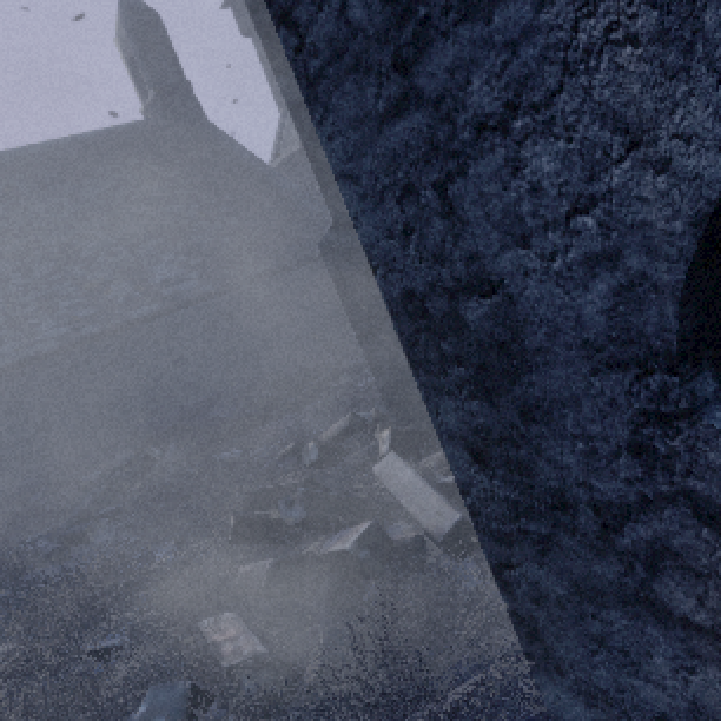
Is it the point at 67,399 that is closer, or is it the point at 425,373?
the point at 425,373

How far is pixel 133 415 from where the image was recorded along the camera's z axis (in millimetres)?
18572

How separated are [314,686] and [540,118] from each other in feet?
8.24

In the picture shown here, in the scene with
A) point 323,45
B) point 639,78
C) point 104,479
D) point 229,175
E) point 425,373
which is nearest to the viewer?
point 639,78

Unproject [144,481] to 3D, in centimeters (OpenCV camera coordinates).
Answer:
(-315, 182, 1151)

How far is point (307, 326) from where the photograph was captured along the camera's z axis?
20.8 metres

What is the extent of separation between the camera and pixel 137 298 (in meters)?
19.2

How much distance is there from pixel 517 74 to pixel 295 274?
761 inches

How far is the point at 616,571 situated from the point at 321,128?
160 cm

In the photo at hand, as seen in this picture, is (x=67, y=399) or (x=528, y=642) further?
(x=67, y=399)

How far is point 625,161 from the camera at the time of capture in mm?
1506

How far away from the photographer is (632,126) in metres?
1.46

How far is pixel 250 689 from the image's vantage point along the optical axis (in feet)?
10.5

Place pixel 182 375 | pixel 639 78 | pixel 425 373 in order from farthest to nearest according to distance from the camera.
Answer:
1. pixel 182 375
2. pixel 425 373
3. pixel 639 78

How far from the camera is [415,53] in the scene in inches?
75.4

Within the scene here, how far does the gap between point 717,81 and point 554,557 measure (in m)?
1.46

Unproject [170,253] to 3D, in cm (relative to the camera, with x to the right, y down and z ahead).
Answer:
(-492, -280, 2060)

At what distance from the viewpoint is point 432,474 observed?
5.56 m

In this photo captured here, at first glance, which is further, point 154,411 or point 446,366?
point 154,411

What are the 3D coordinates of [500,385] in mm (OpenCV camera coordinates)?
(411, 74, 2145)

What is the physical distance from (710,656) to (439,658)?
162 centimetres

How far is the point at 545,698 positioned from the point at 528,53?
7.07 ft

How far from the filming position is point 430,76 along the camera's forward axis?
1904 millimetres
